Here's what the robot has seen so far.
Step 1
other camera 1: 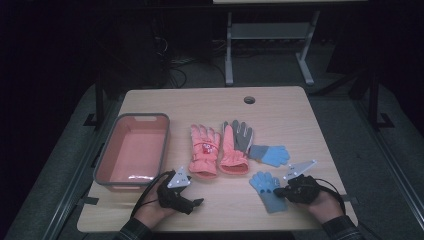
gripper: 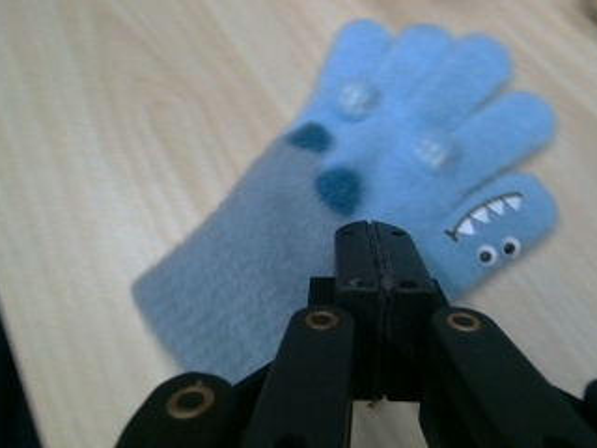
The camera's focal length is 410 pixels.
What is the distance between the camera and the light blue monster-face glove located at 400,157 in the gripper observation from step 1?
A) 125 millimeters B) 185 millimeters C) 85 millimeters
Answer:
A)
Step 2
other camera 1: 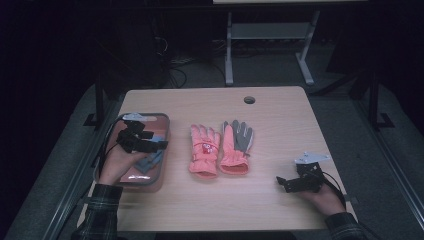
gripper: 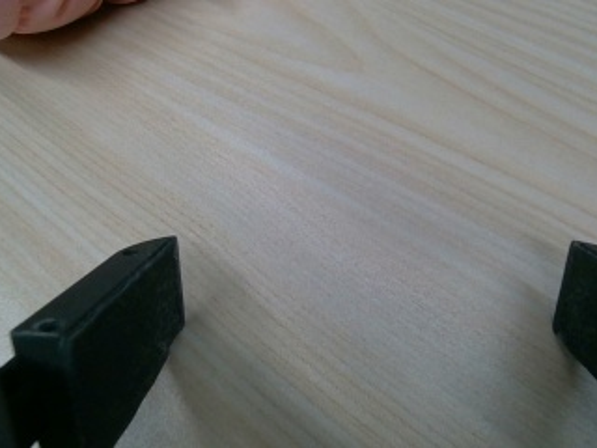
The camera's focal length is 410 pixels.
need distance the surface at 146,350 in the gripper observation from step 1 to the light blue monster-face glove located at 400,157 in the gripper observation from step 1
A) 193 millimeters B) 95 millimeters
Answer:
B)
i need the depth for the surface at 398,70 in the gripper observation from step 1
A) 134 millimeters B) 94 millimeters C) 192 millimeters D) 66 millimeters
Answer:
A)
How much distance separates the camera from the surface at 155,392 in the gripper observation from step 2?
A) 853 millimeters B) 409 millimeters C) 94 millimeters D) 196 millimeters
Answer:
C)
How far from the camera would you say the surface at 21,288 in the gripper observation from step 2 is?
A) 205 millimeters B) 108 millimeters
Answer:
B)
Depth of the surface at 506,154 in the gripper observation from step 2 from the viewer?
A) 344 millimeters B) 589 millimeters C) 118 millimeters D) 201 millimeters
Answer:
C)
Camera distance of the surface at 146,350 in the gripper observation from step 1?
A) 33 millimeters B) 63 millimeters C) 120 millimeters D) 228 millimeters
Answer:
C)
